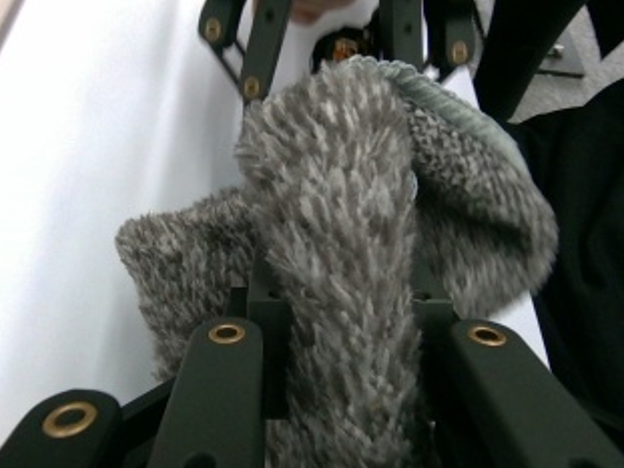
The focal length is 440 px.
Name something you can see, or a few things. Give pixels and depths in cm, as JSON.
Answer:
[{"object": "cloth", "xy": [348, 256], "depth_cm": 7.6}]

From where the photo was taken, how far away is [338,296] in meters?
0.07

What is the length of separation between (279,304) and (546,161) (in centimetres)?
34.0

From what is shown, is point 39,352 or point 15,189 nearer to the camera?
point 39,352

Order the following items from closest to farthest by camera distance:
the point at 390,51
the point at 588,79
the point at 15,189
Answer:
the point at 390,51
the point at 15,189
the point at 588,79

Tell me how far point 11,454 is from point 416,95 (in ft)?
0.32

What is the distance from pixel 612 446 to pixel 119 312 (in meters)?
0.17

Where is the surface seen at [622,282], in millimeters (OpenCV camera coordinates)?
(189, 29, 272)

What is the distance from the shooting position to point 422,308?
80mm

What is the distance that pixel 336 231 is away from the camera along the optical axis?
0.08 meters

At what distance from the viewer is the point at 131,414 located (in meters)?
0.07

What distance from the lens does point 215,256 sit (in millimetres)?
117

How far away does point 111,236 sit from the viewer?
0.19m

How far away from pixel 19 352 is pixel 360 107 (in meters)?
0.16

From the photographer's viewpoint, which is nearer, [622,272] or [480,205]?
[480,205]

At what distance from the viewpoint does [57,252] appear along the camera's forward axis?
0.607 ft

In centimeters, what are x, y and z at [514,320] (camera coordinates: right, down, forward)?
(9.3, 4.0, 20.4)

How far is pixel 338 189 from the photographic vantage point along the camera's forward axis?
79 millimetres
